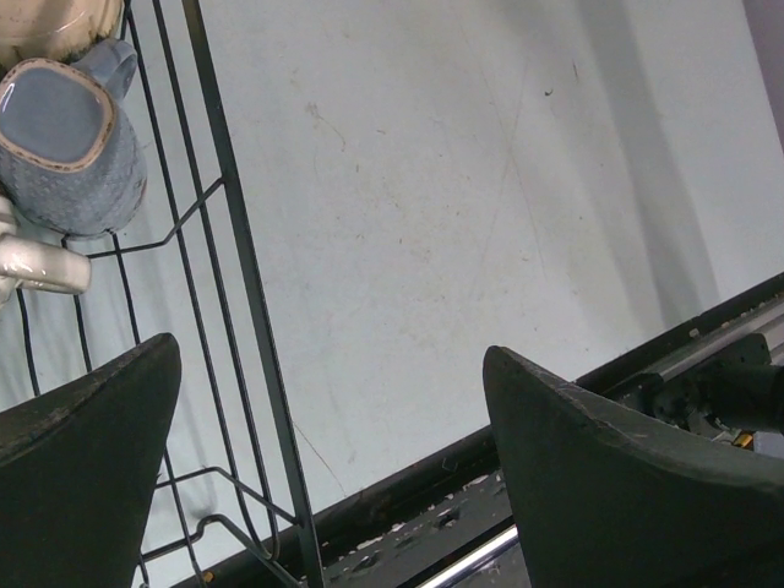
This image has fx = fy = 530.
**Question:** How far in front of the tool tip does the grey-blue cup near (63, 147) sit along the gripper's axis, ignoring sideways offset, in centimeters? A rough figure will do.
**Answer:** 9 cm.

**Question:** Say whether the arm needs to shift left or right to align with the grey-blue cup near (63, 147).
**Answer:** Left.

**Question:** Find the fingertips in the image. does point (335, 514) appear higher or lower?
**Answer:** Lower.

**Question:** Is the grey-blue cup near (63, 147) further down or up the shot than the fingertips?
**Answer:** Up.

